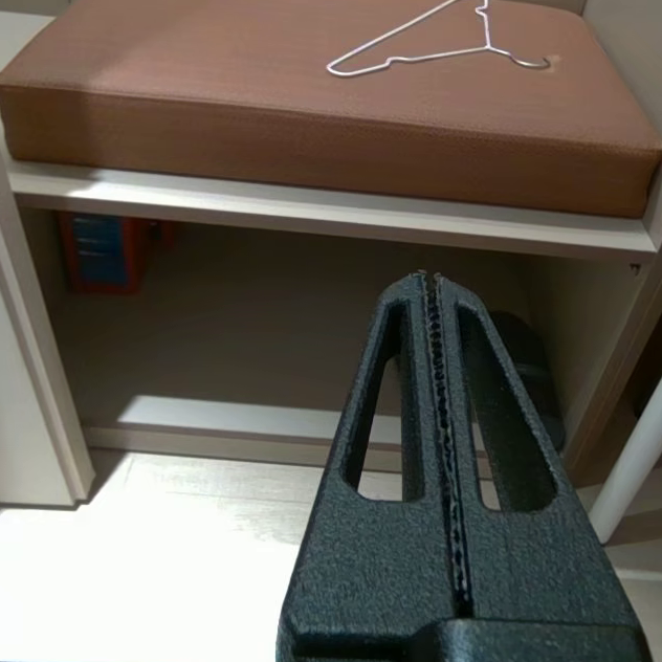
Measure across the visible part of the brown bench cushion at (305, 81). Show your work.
True span ~ 65.4 cm
Edge pixels: (18, 54), (642, 113)
Span in pixels = sqrt((642 - 18)**2 + (113 - 54)**2) = 627 px
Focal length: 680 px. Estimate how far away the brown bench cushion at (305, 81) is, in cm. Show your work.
Depth = focal length * true span / span in pixels = 680 * 65.4 / 627 = 70.9 cm
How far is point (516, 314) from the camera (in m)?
1.113
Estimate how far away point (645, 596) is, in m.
0.851
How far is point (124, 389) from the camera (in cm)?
96.6
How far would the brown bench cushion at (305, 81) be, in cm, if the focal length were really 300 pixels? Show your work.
Depth = focal length * true span / span in pixels = 300 * 65.4 / 627 = 31.3 cm
